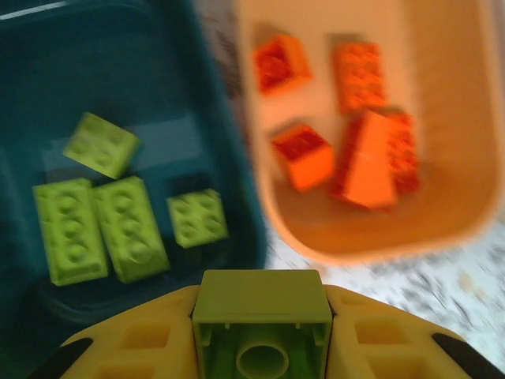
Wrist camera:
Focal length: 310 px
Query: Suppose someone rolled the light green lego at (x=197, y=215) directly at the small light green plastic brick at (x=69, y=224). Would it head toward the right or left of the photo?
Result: left
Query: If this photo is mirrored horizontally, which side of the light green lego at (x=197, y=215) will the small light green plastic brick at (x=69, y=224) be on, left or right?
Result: right
